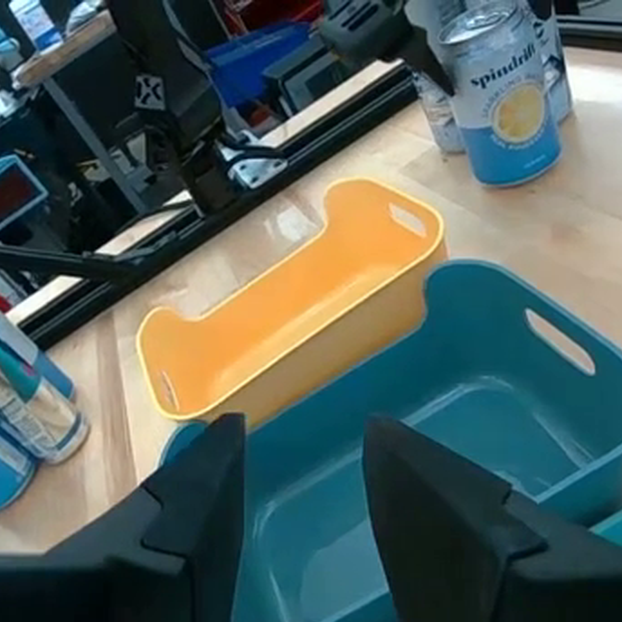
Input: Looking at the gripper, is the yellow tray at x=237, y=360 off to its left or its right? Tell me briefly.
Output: I'd say left.
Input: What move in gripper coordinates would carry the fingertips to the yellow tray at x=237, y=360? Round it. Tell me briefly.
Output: Shift 2 cm left, 13 cm down and 34 cm forward.
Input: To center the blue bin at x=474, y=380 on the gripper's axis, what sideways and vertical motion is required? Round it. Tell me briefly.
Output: Go 12 cm right and 9 cm down.
